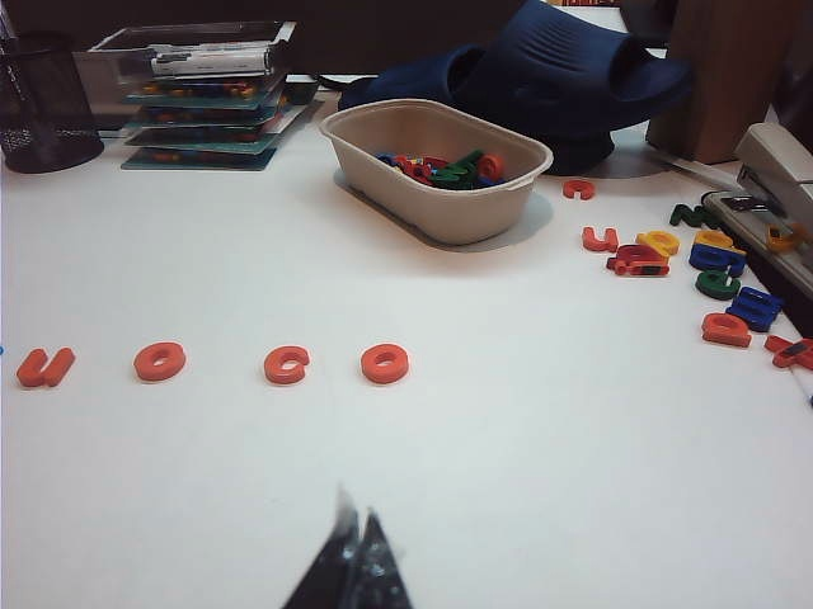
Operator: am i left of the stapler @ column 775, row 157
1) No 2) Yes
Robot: 2
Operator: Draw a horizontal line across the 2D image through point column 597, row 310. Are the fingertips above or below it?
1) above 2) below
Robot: 2
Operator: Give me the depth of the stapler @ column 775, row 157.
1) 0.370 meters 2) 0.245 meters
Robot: 1
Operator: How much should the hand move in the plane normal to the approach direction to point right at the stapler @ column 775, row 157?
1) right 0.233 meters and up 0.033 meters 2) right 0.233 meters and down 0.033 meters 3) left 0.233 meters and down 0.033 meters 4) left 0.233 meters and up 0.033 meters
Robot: 2
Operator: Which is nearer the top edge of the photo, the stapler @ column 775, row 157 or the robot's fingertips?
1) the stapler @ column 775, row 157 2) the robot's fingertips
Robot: 1
